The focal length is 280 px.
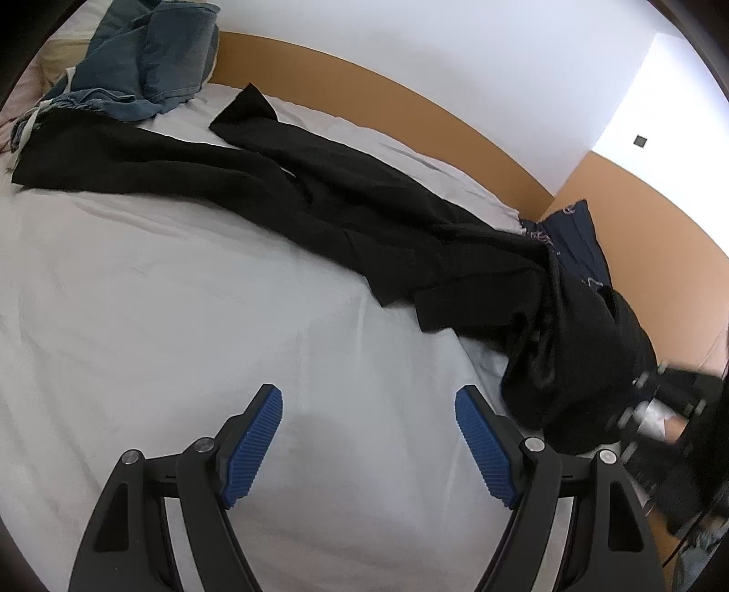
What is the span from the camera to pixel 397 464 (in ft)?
0.433

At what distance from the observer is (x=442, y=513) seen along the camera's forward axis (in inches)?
4.69

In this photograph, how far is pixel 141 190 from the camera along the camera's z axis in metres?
0.164

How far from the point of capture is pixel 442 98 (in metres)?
0.750

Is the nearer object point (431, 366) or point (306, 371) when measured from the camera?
point (306, 371)

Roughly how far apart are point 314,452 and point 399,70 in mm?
1046

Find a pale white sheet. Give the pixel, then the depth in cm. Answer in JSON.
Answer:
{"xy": [151, 292], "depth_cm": 12.7}

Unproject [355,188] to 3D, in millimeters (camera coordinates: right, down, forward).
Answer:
(-8, -114, 246)

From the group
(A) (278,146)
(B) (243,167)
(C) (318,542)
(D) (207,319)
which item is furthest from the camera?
(A) (278,146)

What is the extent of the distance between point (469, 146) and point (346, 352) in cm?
103.8

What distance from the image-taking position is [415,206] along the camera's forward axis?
0.797 feet

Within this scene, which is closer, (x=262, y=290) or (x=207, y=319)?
(x=207, y=319)

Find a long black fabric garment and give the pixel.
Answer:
(328, 201)

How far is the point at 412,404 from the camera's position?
0.164 metres

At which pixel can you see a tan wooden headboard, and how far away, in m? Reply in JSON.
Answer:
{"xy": [410, 105], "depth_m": 0.767}

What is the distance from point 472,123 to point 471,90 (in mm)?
137

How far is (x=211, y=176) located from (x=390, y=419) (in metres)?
0.225

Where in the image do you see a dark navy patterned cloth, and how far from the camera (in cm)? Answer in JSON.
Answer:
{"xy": [574, 237], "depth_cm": 81.6}

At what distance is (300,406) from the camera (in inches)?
5.15

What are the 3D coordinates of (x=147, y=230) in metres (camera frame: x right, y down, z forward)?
(-0.158, -0.058, 0.152)

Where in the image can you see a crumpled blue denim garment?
(151, 64)

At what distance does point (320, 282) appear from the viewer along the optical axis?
0.658 feet
